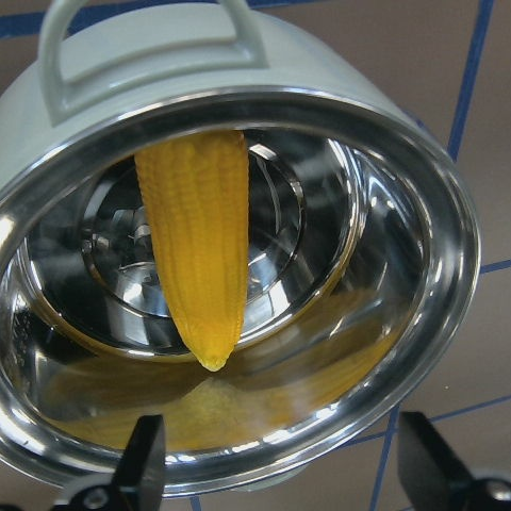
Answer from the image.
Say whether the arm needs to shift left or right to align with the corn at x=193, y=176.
Left.
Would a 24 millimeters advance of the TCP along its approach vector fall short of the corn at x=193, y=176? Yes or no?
Yes.
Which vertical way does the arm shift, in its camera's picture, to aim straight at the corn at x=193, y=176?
Up.
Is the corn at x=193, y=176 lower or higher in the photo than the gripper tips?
Higher.
